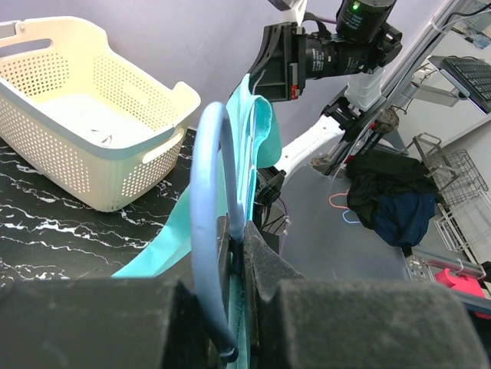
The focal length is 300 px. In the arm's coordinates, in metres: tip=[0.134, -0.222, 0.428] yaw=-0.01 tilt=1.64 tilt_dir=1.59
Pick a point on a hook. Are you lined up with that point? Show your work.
Hook: at (207, 231)
Going straight down, the gripper lands: below the image
Offset right in the image ≈ -0.028 m
Offset up in the image ≈ -0.054 m (measured in the arm's xy plane; from this camera angle, the point appears above the landing spot)
Image right, in the arm's axes = (cos(yaw), sin(yaw)) = (cos(-0.01), sin(-0.01)) = (1.000, -0.010)
Image up, in the arm's axes = (-sin(yaw), cos(yaw)) = (0.010, 1.000)
Move = offset right × image right + offset up × image up = -0.028 × (1.000, -0.010) + (-0.054) × (0.010, 1.000) = (-0.029, -0.054) m
Target = tip + move = (0.134, -0.222) + (-0.029, -0.054) = (0.105, -0.276) m
Length of the move = √((-0.029)² + (-0.054)²) = 0.061 m
Lined up (within 0.02 m)? 0.061 ≥ 0.02, so no
